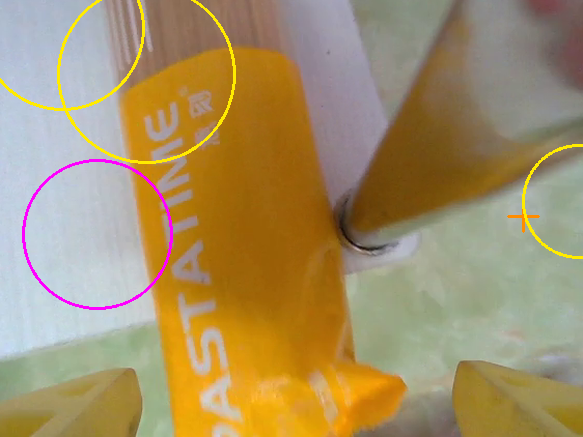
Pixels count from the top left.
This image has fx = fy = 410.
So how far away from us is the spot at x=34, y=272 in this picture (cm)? 17.6 centimetres
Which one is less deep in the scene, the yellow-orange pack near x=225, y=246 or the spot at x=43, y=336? The yellow-orange pack near x=225, y=246
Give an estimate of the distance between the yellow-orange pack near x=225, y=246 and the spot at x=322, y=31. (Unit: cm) 11.9 centimetres
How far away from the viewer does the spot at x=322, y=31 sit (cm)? 19.3 centimetres
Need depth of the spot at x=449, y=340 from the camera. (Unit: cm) 22.8 centimetres
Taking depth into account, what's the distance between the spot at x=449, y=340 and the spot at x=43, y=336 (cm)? 20.6 centimetres
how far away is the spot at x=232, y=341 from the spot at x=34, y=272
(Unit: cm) 10.5 centimetres
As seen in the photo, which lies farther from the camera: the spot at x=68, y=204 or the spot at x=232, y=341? The spot at x=68, y=204
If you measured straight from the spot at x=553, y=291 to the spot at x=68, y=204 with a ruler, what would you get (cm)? 26.2 centimetres
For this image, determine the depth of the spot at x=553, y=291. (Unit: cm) 23.1 centimetres
